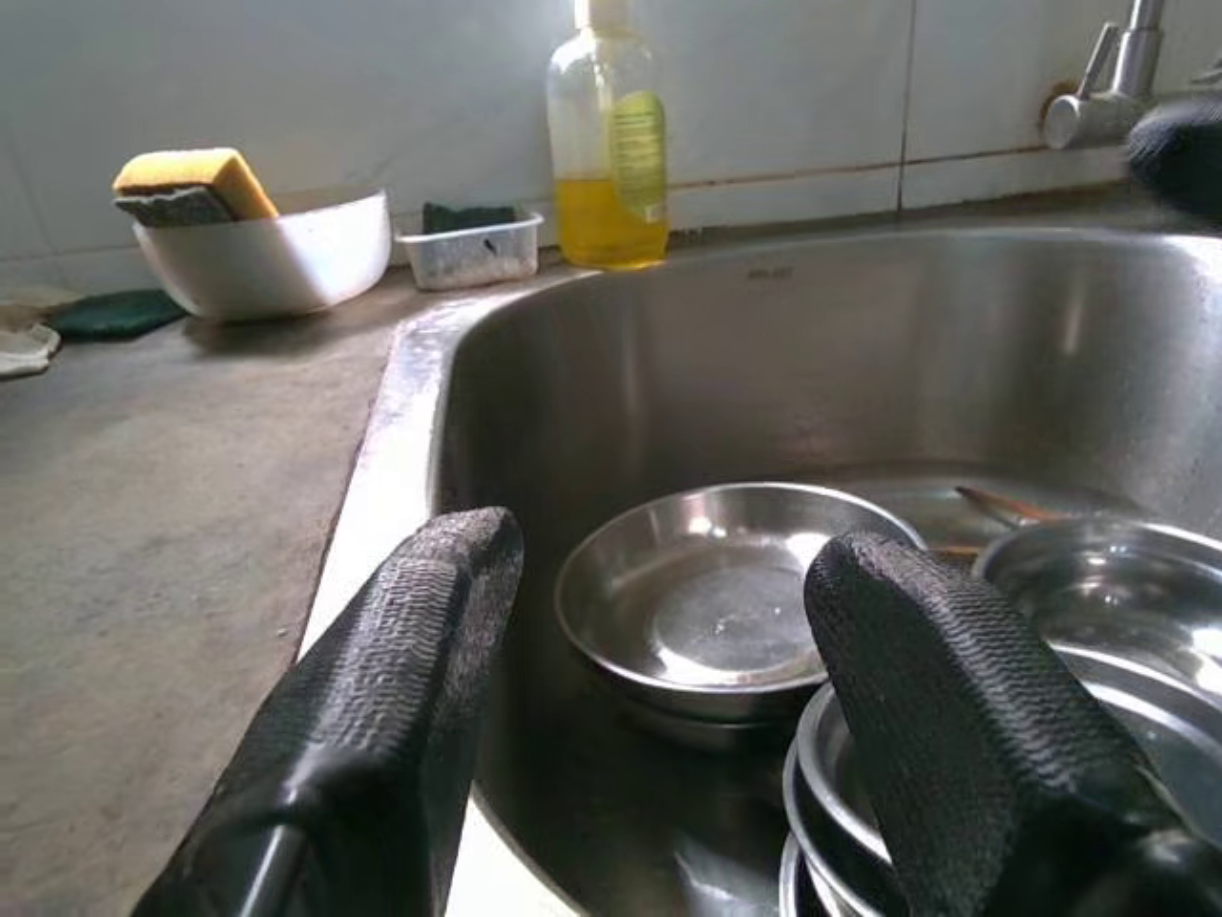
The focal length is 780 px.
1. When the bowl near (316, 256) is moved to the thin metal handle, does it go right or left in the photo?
right
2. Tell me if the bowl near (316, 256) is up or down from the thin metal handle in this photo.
down
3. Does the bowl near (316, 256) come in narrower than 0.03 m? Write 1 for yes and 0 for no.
0
